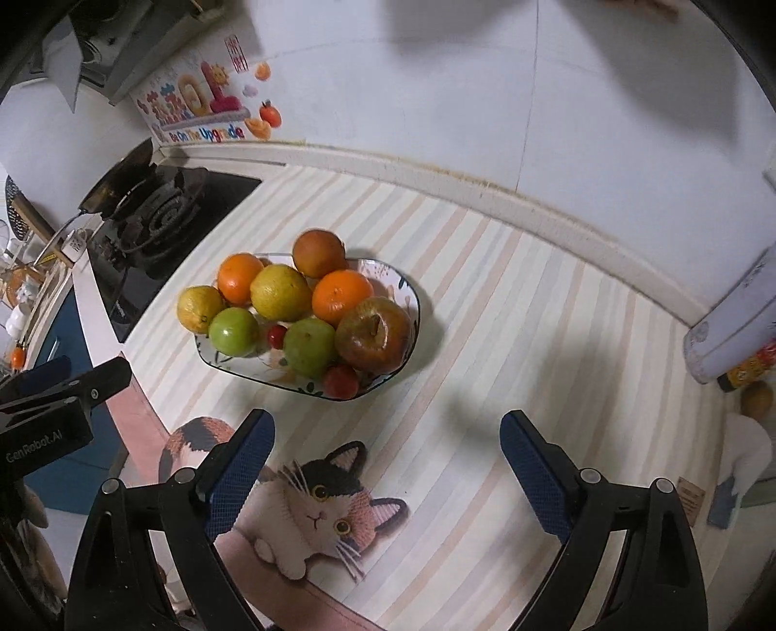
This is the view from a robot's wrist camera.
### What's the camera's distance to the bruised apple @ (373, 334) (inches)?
9.2in

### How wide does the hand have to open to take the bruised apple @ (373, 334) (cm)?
5.8cm

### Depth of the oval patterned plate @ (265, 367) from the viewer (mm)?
300mm

